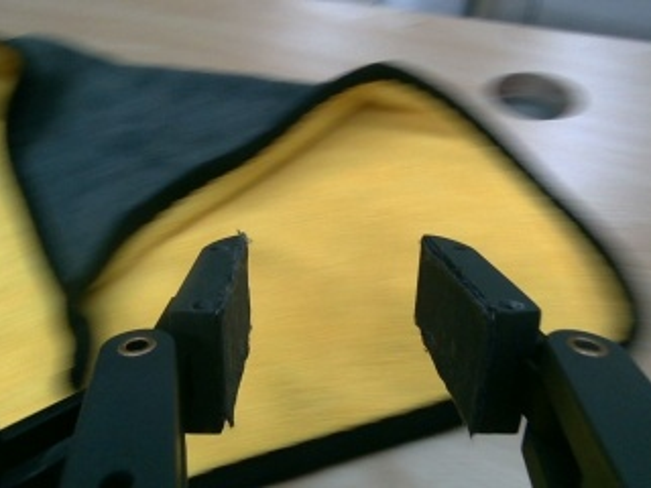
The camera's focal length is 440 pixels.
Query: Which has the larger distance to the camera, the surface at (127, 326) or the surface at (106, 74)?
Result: the surface at (106, 74)
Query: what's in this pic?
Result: An open black gripper above a partly folded yellow and dark grey cloth on a light tabletop.
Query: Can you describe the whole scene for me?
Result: A black two-jaw gripper is held open over a yellow cloth with black edging, lying on a pale wood-look surface. Part of the cloth is turned over at the upper left, showing a dark grey side. There's a round hole in the surface at the upper right, and the background is blurry.
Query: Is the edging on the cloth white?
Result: No, it's black.
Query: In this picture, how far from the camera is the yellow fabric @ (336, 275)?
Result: 191 mm
